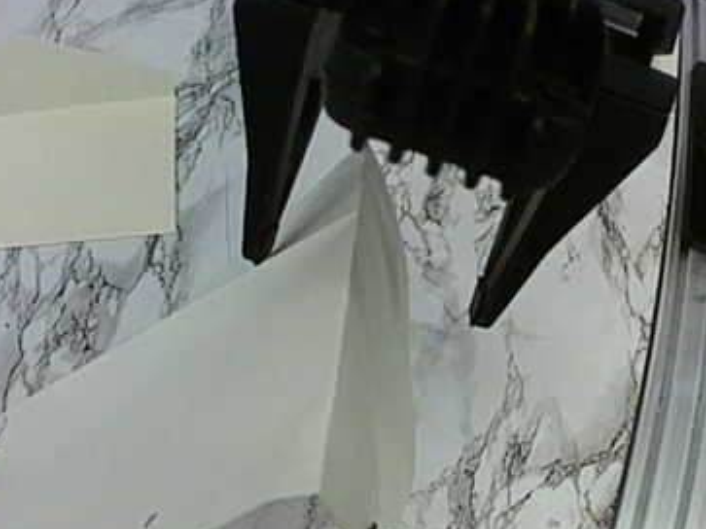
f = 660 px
Prompt: Estimate the distance from the camera to the cream envelope at (20, 162).
1) 405 millimeters
2) 608 millimeters
Response: 1)

Prompt: is the spot at pixel (94, 92) nearer to camera compared to the spot at pixel (473, 440)
1) Yes
2) No
Response: 2)

Prompt: How far away does the spot at pixel (644, 273) sit from the point where this was shot?
1) 411 millimeters
2) 1890 millimeters
3) 881 millimeters
4) 192 millimeters
Response: 1)

Prompt: Depth of the spot at pixel (197, 100) from the viewer?
1) 440 millimeters
2) 285 millimeters
Response: 1)

Prompt: What's the depth of the spot at pixel (228, 55) in this frame?
1) 821 millimeters
2) 461 millimeters
Response: 2)

Prompt: Let me know the depth of the spot at pixel (549, 423).
1) 562 millimeters
2) 363 millimeters
Response: 2)

